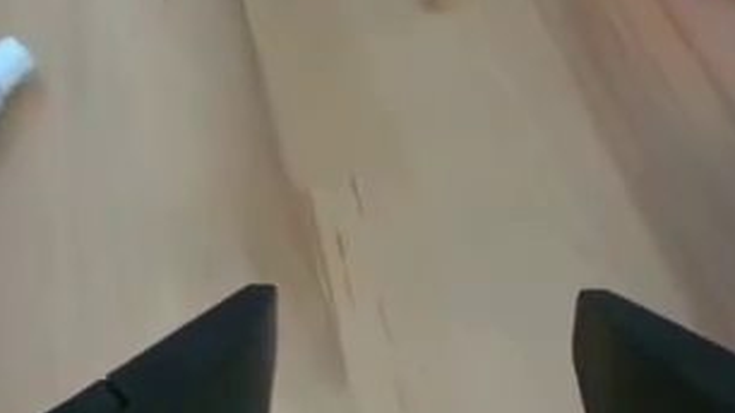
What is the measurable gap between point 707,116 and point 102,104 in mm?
230

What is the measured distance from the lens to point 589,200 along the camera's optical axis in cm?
27.1

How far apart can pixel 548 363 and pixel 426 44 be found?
13.5 cm

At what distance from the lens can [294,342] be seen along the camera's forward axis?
0.825 feet

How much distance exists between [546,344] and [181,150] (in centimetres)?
14.8

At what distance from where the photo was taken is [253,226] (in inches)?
10.75

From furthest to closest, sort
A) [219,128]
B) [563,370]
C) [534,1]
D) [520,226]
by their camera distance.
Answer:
1. [534,1]
2. [219,128]
3. [520,226]
4. [563,370]

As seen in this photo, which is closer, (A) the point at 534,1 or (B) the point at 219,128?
(B) the point at 219,128

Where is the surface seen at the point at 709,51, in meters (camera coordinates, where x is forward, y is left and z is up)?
(0.299, -0.133, 0.060)

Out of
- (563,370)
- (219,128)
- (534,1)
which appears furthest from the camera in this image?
(534,1)

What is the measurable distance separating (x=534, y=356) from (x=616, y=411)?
0.15 m

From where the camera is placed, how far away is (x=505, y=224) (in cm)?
26.8

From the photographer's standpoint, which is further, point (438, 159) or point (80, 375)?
point (438, 159)

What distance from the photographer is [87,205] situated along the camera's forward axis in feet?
0.92

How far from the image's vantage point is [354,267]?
263 millimetres

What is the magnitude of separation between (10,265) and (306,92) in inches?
4.84

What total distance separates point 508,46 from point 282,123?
94mm

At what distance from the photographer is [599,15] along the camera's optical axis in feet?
1.02

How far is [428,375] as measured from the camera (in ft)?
0.80

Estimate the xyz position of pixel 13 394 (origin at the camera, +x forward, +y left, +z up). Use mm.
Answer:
(248, 112, -60)

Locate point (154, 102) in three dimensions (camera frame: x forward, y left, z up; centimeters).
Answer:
(30.2, 8.3, 4.1)

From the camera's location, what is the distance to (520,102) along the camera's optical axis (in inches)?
11.53

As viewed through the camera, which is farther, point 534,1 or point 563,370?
point 534,1
